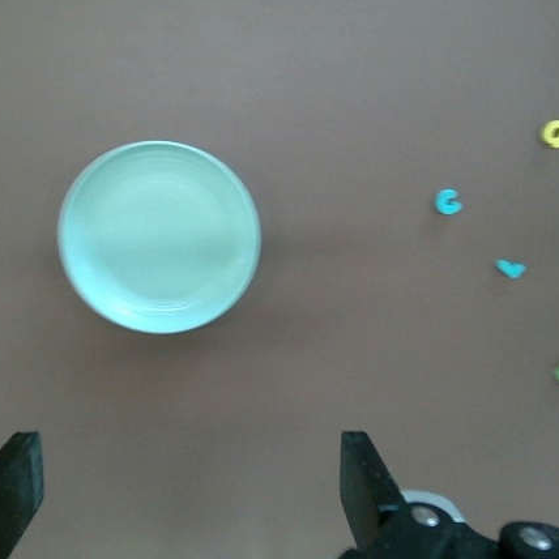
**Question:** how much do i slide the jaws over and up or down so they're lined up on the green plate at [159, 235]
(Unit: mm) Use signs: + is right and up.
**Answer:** [-57, 47]

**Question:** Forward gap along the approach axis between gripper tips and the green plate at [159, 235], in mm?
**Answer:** 364

